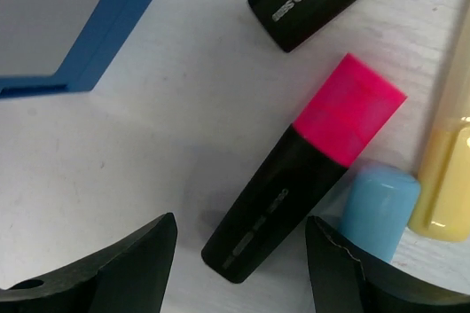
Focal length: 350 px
Operator: If this photo were flipped upside down, would the pink highlighter at (356, 101) appear below the blue cap at (383, 194)?
Robot: yes
Operator: If the image were rotated by two quarter turns, would the pink highlighter at (356, 101) sit on the left or right?
Robot: left
Operator: Scanning this image right to left, as in Arabic, would you reach the blue cap at (383, 194) after or before the centre?
Robot: before
